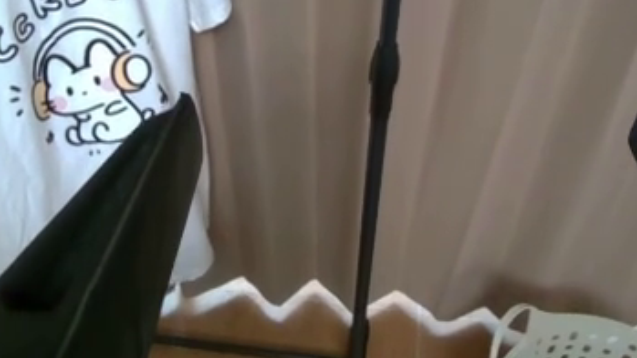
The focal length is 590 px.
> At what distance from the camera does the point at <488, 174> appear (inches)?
From where the picture was taken, the point at <488, 174> is about 39.0 in away.
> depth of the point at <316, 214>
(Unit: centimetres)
Along the camera's viewing axis, the point at <316, 214> is 119.7 cm out.
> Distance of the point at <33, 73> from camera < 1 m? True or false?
true
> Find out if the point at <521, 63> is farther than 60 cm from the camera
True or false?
true
